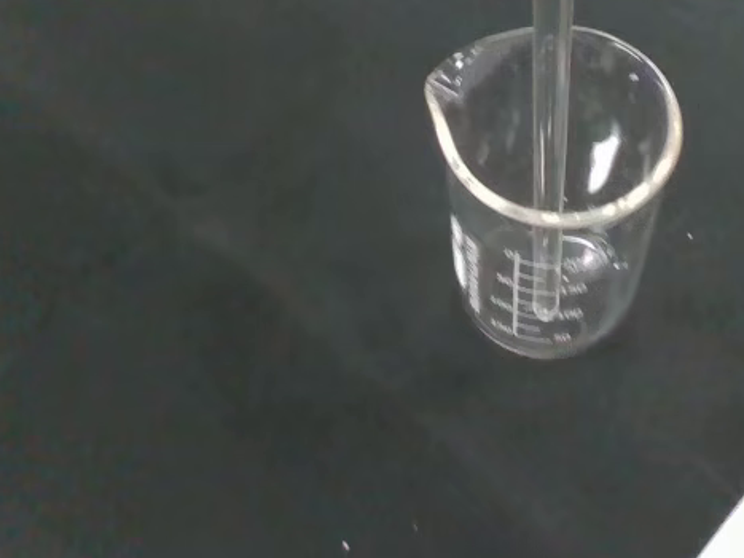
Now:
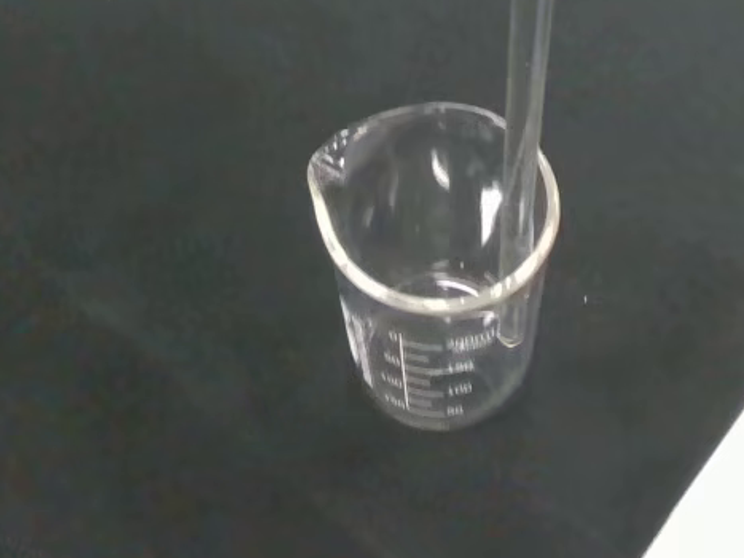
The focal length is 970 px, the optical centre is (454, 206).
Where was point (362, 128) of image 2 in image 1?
[475, 50]
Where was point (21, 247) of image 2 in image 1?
[134, 176]
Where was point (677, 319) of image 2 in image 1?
out of view
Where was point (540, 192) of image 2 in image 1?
[660, 120]
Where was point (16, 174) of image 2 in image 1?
[128, 106]
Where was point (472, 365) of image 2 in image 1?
[584, 288]
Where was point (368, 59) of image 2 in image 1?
out of view
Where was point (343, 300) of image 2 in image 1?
[455, 222]
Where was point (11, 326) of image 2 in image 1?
[127, 249]
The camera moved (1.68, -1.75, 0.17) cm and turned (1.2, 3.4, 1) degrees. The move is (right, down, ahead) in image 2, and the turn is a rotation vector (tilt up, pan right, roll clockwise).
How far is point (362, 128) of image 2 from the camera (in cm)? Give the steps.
In image 1: (475, 50)
Lens distortion: small
Without the rotation = (475, 50) rotated by (-1.2, -3.4, -1) degrees = (415, 71)
Parallax in y = 71 − 128 = -57 px
Pixels from centre = 71 − 206 = -135 px
Depth = (focal length × move down − pixels from centre × move ahead) / parallax = (970 × (-1.75) − (-135) × 0.17) / (-57) = (-1697.5 − (-22.95)) / (-57) = -1674.55 / (-57) = 29.4 cm
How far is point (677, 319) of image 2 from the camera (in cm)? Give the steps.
In image 1: out of view, so can't triangulate
Estimated depth ≈ 35.8 cm
